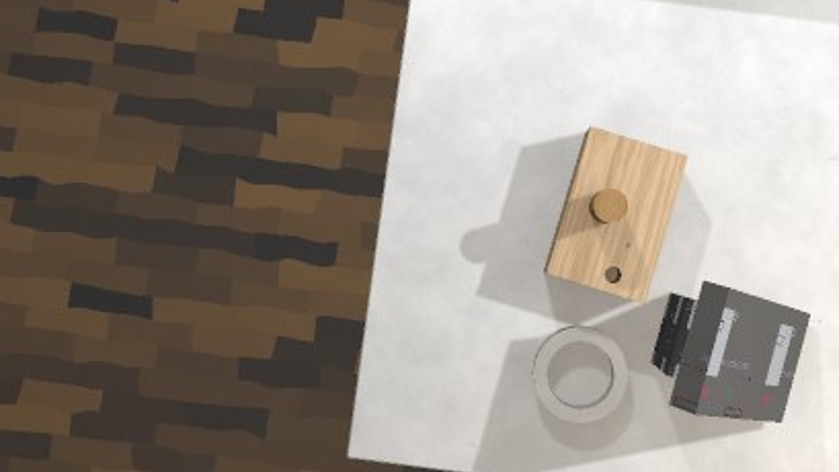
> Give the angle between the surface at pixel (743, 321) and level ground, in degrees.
51°
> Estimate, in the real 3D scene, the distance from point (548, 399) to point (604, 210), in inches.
9 inches
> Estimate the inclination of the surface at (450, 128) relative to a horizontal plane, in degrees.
0°
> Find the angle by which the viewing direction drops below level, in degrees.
86°
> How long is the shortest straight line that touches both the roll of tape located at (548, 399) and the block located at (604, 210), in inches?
2 inches
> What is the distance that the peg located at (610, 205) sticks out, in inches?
2 inches
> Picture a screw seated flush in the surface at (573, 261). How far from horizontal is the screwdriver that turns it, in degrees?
90°
